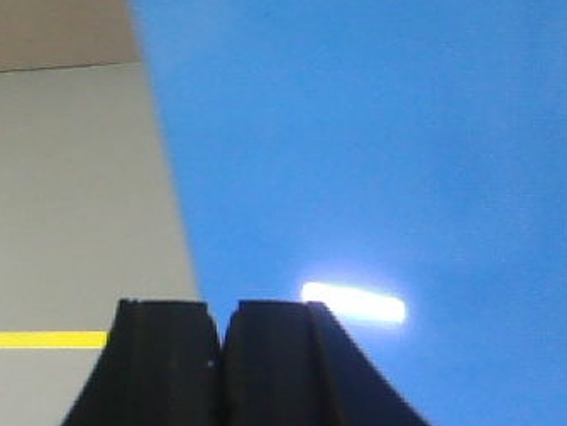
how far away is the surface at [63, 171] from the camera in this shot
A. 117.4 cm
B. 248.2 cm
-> B
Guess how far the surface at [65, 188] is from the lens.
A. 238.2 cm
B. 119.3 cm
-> A
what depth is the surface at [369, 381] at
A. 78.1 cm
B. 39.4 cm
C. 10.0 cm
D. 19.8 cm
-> C
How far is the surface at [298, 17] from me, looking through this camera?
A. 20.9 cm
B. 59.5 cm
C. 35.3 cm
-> B
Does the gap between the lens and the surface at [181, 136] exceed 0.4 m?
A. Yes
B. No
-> A
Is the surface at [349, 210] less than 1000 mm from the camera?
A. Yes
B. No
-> A
